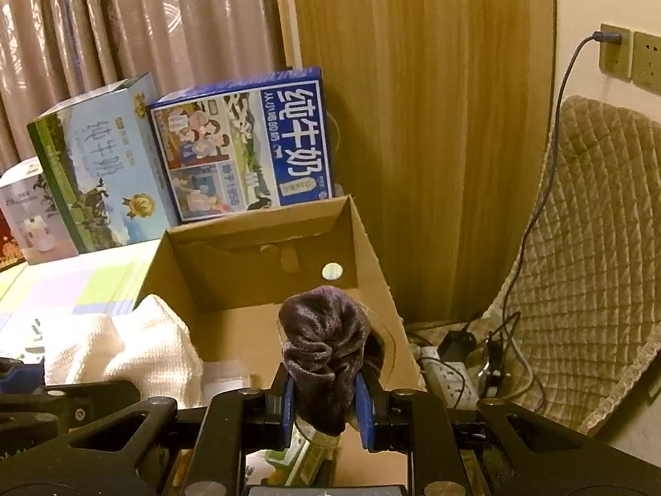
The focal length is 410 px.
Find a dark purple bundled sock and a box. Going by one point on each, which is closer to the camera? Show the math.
Dark purple bundled sock: pixel (326, 328), depth ~ 13.6 cm
Box: pixel (245, 144), depth ~ 61.2 cm
Compare the depths: 13.6 < 61.2
Answer: dark purple bundled sock
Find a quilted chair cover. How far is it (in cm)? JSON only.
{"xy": [632, 227], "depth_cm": 46.7}
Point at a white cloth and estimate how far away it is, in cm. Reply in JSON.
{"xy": [145, 346], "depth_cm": 17.3}
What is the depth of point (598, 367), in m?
0.542
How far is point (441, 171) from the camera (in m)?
0.771
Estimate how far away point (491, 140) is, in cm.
73.7
